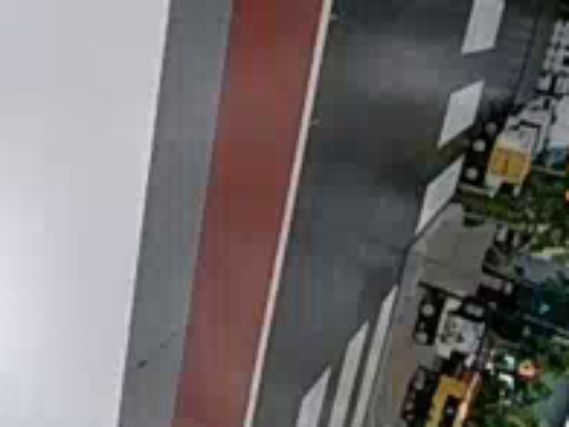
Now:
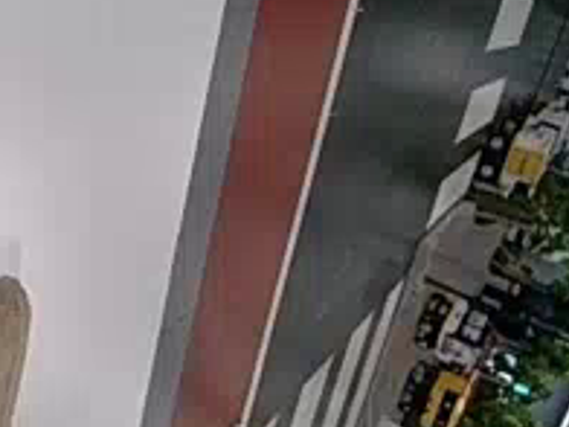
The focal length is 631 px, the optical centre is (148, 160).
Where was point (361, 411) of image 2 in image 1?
[364, 422]
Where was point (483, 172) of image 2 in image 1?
[468, 175]
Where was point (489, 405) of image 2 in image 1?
[491, 407]
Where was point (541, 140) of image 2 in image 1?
[522, 140]
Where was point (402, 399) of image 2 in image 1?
[404, 407]
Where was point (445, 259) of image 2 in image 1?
[436, 263]
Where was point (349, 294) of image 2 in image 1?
[343, 305]
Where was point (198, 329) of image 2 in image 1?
[192, 344]
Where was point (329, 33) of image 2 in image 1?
[303, 41]
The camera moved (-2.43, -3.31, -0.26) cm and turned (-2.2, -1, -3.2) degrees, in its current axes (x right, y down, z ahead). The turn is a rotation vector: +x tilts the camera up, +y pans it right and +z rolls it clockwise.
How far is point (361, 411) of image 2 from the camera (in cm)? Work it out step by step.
Same point in image 1: (364, 422)
Lens distortion: small
With the camera's turn undone = (364, 422) rotated by (2.2, 1, 3.2) degrees = (359, 407)
Parallax in y = 407 - 411 = -4 px, too small to triangulate
Depth ≈ 638.4 cm
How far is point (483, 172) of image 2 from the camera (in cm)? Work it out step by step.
Same point in image 1: (468, 175)
Lens distortion: small
With the camera's turn undone = (468, 175) rotated by (2.2, 1, 3.2) degrees = (481, 169)
Parallax in y = 169 - 172 = -3 px, too small to triangulate
Depth ≈ 803.1 cm
